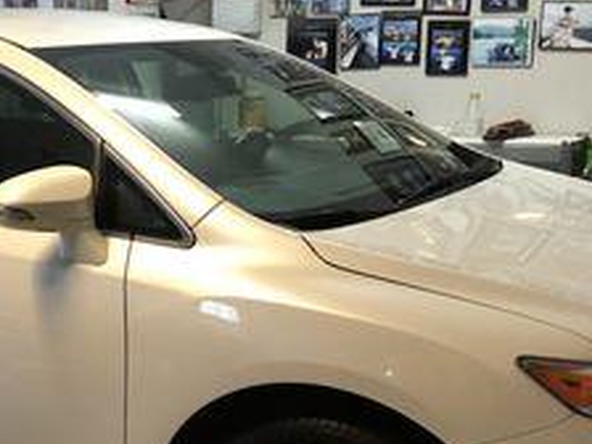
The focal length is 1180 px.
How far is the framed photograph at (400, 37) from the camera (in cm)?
624.6
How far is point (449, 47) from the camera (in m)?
6.137
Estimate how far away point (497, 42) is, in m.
5.996
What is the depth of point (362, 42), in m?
6.348
